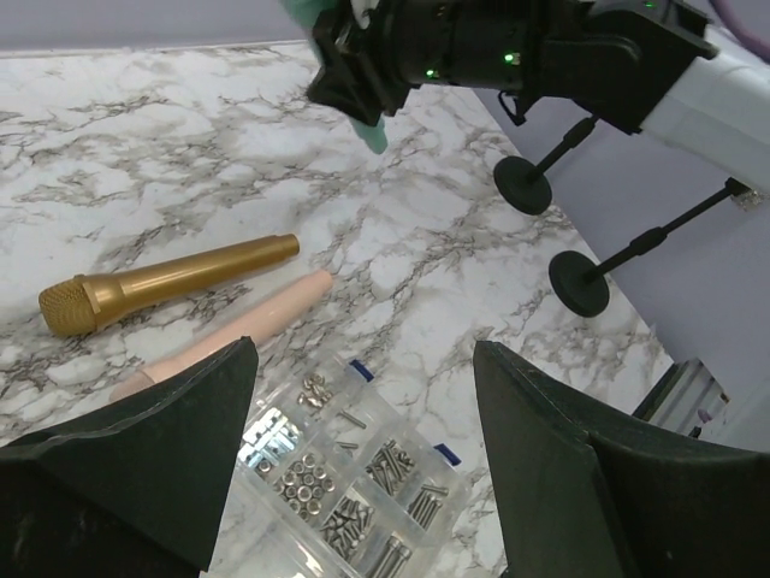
Which piece, left or right, would the gold microphone at <84, 304> land in if the picture were sliced top to bottom at a point between the mic at <273, 313> and the gold microphone at <84, 304>?
(A) right
(B) left
(B) left
If a robot misplaced the mic at <273, 313> onto the gold microphone at <84, 304>'s location, which direction in the image fixes it, left or right?
(A) left
(B) right
(B) right
